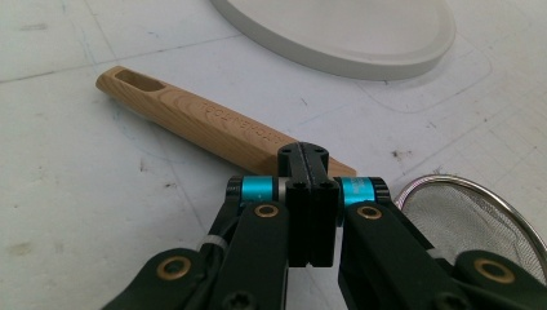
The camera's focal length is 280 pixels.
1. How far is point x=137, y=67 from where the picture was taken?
14.6cm
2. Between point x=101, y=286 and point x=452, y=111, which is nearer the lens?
point x=101, y=286
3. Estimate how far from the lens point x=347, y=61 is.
17.3cm
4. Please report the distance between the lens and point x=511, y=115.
19.7cm
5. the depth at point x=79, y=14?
15.9cm
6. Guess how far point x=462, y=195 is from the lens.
14.7cm
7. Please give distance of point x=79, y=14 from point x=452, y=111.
23.7cm
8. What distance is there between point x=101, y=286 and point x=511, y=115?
25.9cm
